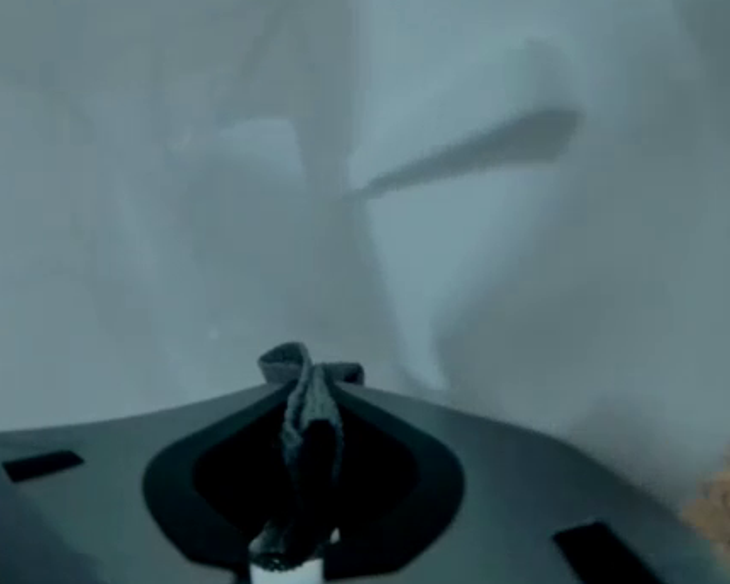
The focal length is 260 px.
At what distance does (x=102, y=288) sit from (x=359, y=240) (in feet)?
0.601

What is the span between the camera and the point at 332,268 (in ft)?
0.509

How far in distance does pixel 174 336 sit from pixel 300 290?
0.095 metres

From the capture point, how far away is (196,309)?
147mm

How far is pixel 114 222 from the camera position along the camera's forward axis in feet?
0.384

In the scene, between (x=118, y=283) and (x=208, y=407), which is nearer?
(x=208, y=407)

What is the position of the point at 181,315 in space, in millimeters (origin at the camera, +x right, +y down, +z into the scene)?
(-121, 20, 146)

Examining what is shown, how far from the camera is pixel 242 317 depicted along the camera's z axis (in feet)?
0.507

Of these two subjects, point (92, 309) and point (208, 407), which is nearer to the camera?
point (208, 407)

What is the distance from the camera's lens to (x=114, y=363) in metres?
0.136

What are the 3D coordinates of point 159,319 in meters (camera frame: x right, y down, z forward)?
(-0.138, 0.023, 0.142)

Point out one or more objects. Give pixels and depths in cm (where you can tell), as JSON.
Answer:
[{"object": "cabinet", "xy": [113, 125]}, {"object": "cloth", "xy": [315, 450], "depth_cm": 8.8}]

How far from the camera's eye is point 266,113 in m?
0.119

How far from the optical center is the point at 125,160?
4.26 inches

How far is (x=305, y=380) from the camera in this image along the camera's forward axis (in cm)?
10.3

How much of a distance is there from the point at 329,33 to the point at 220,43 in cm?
7.0

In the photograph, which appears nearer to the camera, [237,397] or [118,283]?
[237,397]
